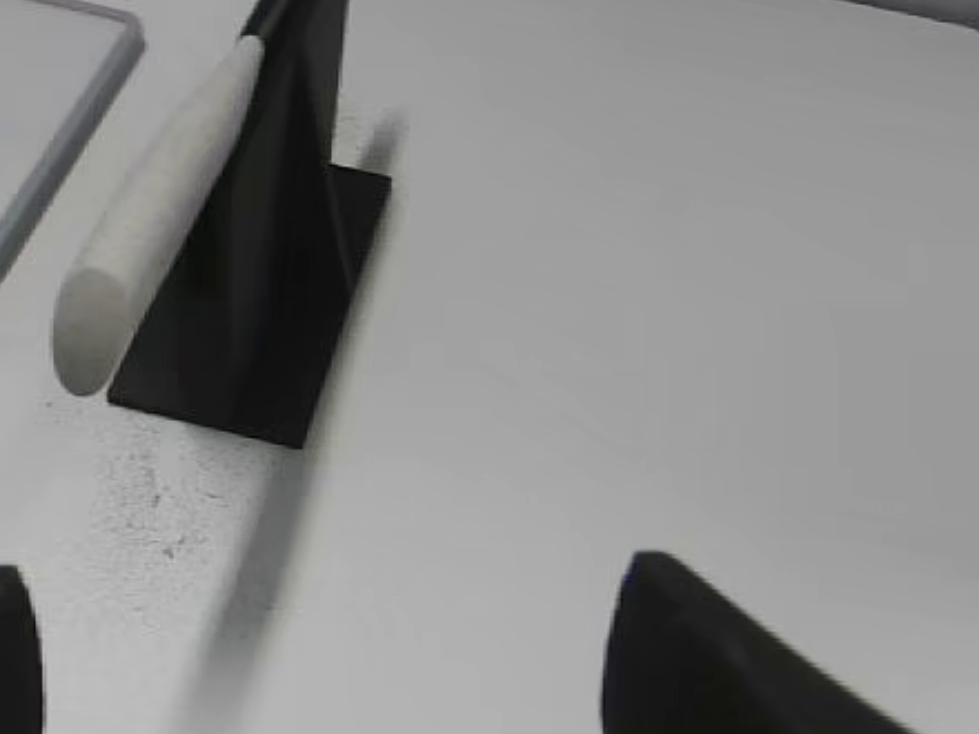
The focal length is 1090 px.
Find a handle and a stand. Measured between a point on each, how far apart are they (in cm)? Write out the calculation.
Handle: at (161, 203), depth ≈ 27.5 cm
Stand: at (272, 261), depth ≈ 41.4 cm
Difference across the image ≈ 2.0 cm
Depth difference = 41.4 - 27.5 = 13.9 cm
Distance = √(difference across the image² + depth difference²) = √(2.0² + 13.9²) = 14.0 cm
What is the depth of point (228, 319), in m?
0.372
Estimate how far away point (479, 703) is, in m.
0.358
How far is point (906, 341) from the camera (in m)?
0.463
